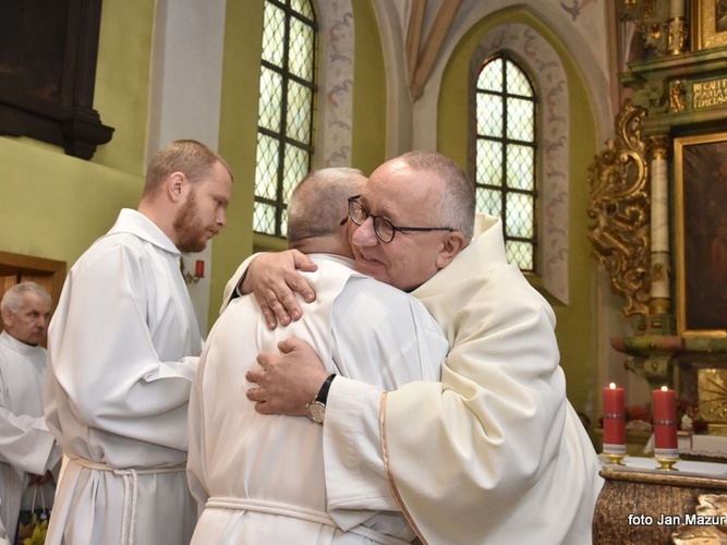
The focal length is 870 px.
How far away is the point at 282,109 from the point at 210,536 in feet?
24.0

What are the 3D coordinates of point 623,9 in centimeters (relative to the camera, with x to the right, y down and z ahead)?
(296, -299, 979)

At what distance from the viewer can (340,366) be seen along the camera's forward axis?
1.78m

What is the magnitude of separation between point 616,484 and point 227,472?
821 millimetres

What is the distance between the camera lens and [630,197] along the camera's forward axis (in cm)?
956

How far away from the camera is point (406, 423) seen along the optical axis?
167cm

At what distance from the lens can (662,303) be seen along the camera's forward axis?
9072 mm

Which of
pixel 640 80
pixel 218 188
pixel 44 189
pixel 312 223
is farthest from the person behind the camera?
pixel 640 80

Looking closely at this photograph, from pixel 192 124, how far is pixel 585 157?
607cm

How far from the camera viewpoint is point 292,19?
8970mm

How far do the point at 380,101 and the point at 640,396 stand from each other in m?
4.62

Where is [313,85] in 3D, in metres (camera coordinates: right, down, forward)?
(-0.54, -2.00, 9.27)

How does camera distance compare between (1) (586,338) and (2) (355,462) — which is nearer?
(2) (355,462)

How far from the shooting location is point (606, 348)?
34.7ft

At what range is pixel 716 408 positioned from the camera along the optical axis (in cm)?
847

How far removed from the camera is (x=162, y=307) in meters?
2.85

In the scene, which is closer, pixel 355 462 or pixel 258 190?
pixel 355 462

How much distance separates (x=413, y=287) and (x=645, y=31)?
8561 millimetres

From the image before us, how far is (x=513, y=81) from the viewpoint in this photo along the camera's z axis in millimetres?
11477

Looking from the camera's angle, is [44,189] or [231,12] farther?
[231,12]

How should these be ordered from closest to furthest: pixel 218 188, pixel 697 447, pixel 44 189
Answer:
pixel 218 188, pixel 44 189, pixel 697 447

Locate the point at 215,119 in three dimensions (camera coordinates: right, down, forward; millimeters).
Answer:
(-1206, -1246, 7058)

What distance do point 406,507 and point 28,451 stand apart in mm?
3608
